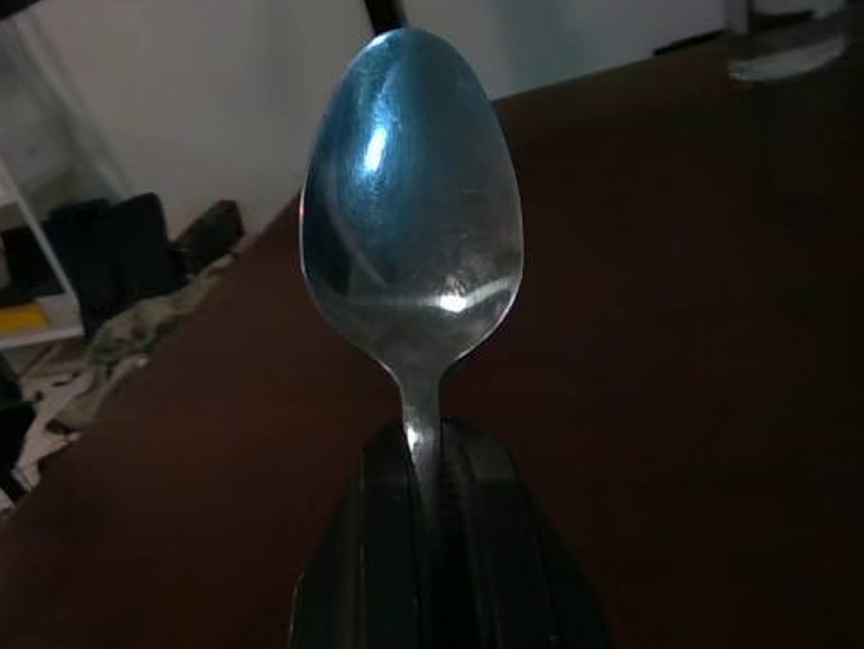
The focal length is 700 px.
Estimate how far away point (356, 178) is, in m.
0.124
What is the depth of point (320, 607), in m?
0.073
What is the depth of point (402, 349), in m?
0.117
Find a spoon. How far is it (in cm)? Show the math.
Pixel: (412, 233)
Endpoints: (309, 292), (514, 292)
Size in the image = 514 - 309 = 205 px
True size ~ 3.7 cm
Distance from the camera = focal length * true size / size in the image = 700 * 3.7 / 205 = 12.6 cm
